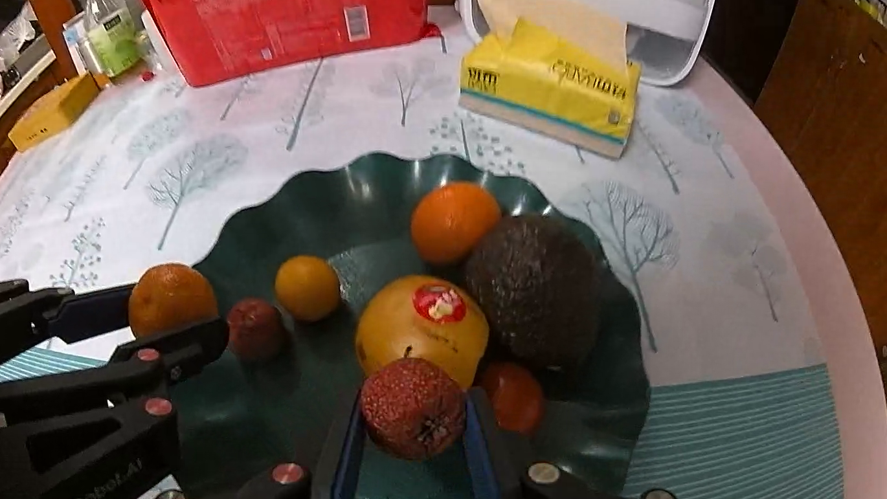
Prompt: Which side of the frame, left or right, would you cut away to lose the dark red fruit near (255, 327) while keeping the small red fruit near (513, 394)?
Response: Left

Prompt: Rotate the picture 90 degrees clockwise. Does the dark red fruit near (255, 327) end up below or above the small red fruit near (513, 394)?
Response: Above

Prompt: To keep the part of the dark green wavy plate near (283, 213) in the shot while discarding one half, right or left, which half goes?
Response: Right

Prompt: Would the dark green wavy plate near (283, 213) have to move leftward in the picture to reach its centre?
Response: No

